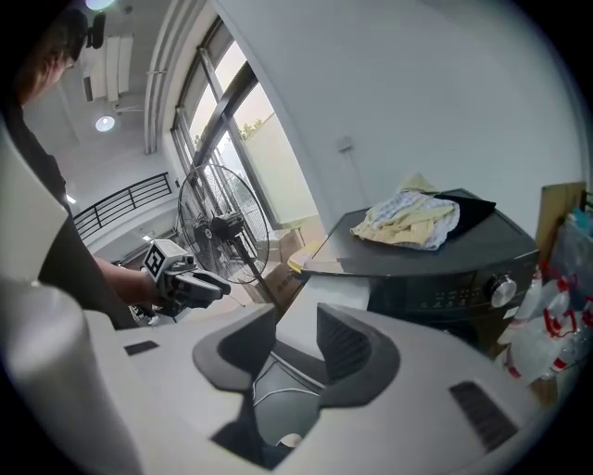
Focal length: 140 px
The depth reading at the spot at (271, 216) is 78.1 in.
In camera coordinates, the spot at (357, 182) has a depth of 34.1 in.
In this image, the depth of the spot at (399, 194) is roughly 16.1 in.
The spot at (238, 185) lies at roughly 82.5 in from the camera.
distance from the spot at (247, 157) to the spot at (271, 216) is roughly 35.8 in
